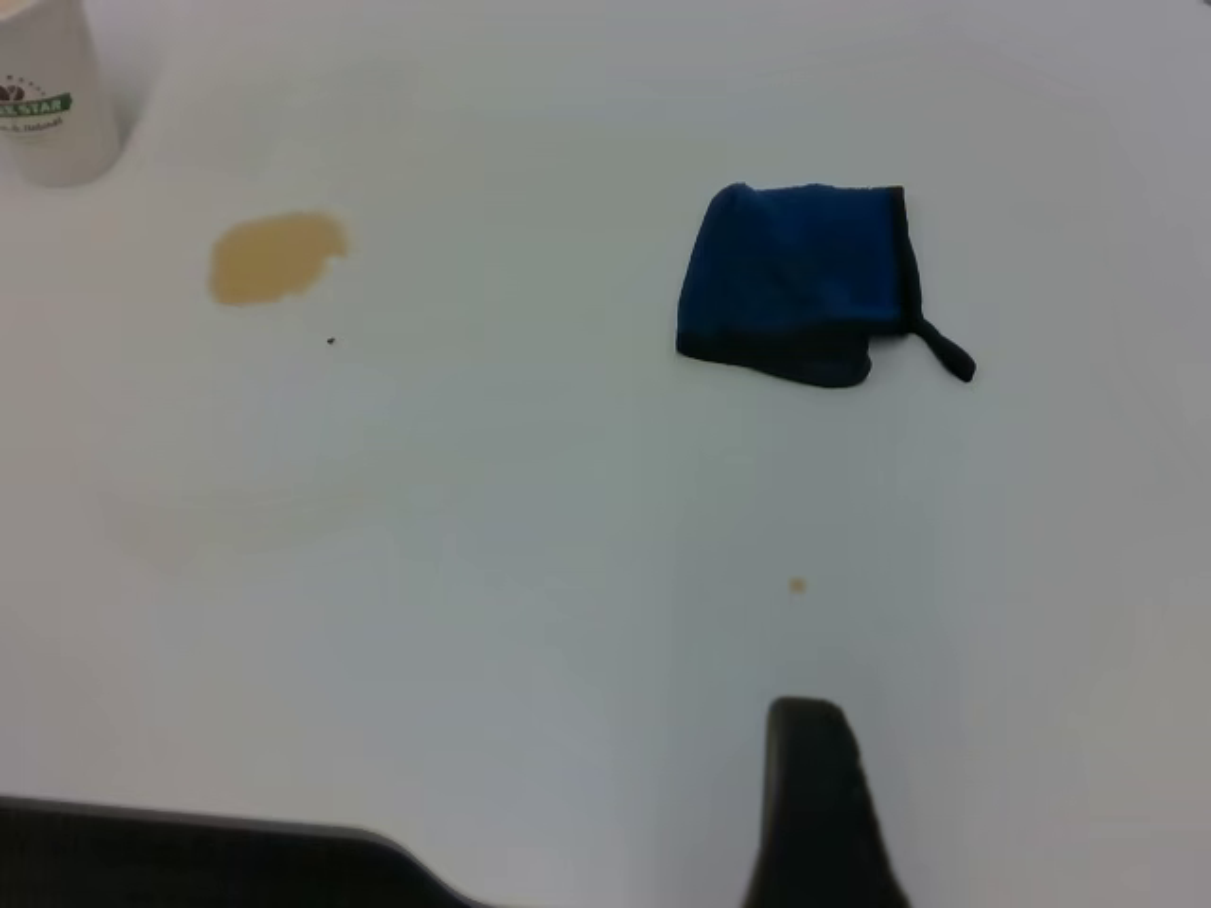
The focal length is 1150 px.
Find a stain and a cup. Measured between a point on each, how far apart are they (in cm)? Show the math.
Stain: at (279, 256), depth ≈ 62.3 cm
Cup: at (48, 104), depth ≈ 60.2 cm
Difference across the image ≈ 13.5 cm
Depth difference = 62.3 - 60.2 = 2.1 cm
Straight-line distance = √(difference across the image² + depth difference²) = √(13.5² + 2.1²) = 13.7 cm
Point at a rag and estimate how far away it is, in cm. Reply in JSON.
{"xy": [793, 282], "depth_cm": 59.9}
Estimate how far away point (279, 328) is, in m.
0.60
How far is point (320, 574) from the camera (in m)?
0.52
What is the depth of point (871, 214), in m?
0.62
